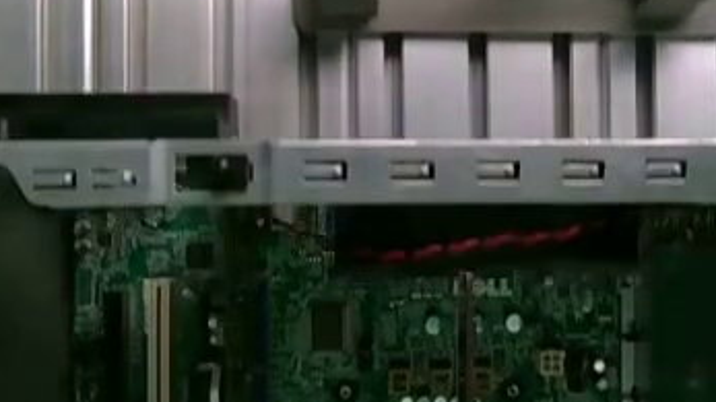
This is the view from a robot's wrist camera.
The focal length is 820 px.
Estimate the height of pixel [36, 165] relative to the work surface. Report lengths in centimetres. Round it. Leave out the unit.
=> 17
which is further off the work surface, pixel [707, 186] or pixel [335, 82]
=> pixel [707, 186]
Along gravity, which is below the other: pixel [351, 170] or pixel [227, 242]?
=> pixel [227, 242]
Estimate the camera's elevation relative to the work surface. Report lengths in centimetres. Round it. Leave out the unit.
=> 38
